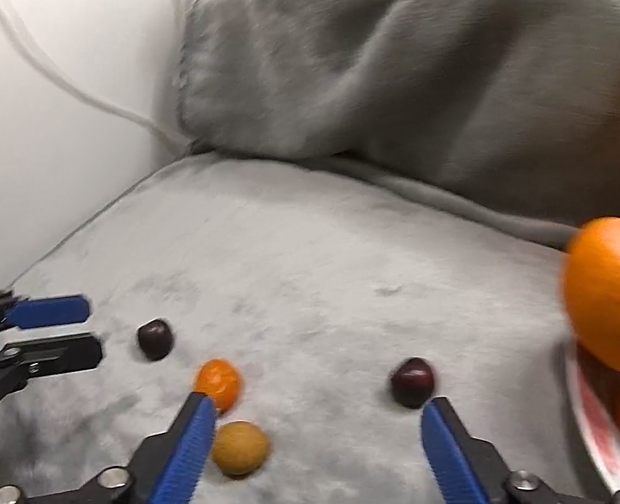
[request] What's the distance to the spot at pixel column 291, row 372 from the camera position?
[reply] 19.7 cm
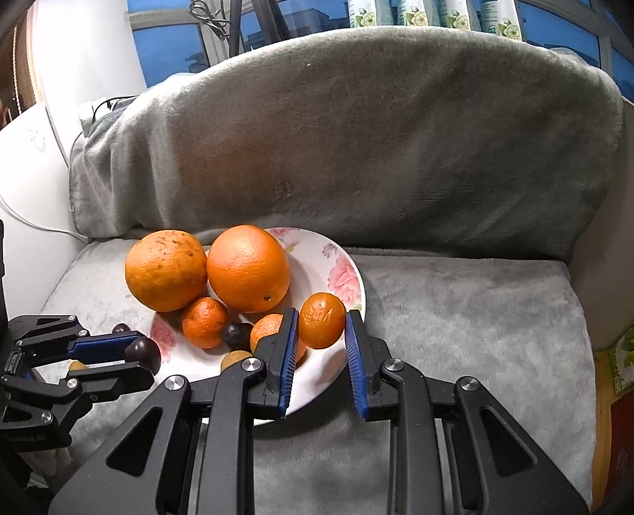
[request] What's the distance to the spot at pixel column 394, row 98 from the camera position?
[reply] 13.8 cm
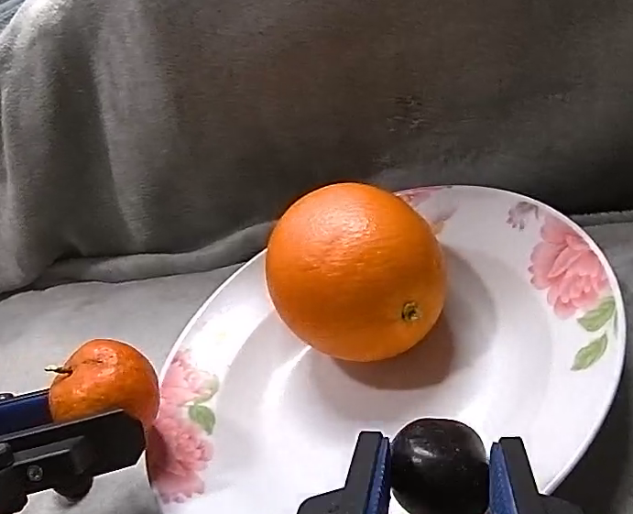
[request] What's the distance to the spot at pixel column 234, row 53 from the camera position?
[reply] 24.5 cm
